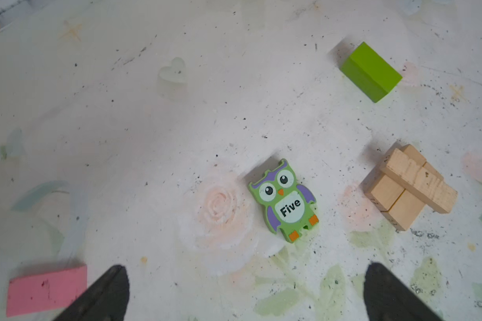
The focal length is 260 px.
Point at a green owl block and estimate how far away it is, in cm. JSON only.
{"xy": [285, 197], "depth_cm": 27.0}
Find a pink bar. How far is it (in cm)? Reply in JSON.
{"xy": [44, 292], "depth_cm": 23.7}
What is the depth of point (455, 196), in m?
0.273
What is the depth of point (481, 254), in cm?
28.6
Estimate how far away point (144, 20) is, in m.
0.338
